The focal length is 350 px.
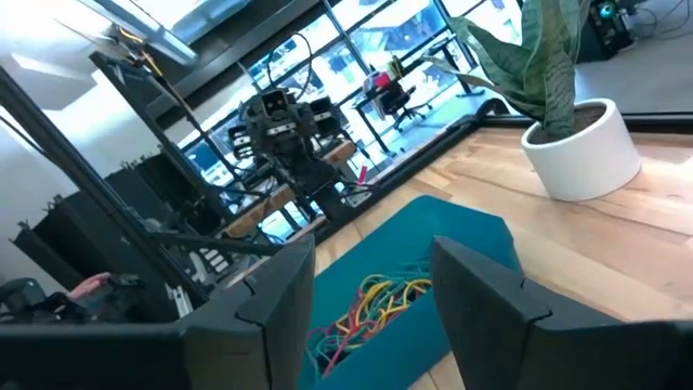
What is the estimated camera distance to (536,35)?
13.76 inches

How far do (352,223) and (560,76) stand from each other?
48.4 cm

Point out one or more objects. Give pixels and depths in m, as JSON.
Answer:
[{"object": "bin", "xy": [407, 236], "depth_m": 0.475}]

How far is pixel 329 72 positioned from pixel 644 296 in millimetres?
3728

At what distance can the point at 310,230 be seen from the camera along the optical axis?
2.626 ft

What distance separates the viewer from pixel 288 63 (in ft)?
12.276

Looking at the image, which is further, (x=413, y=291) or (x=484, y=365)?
(x=413, y=291)

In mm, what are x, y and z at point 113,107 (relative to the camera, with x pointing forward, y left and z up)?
(3394, 2245, 848)

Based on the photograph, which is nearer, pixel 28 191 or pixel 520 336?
pixel 520 336

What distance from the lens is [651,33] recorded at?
2.759 meters

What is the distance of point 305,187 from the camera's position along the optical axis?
72.0cm

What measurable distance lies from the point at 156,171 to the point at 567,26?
2.910 metres

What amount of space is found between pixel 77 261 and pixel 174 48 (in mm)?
2191

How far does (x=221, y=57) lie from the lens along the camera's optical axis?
3688 mm

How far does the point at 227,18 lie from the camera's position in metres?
3.627

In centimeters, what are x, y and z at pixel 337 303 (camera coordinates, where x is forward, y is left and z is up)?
(46.5, 1.0, -14.3)

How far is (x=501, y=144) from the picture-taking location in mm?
624

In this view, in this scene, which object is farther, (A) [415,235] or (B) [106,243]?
(B) [106,243]
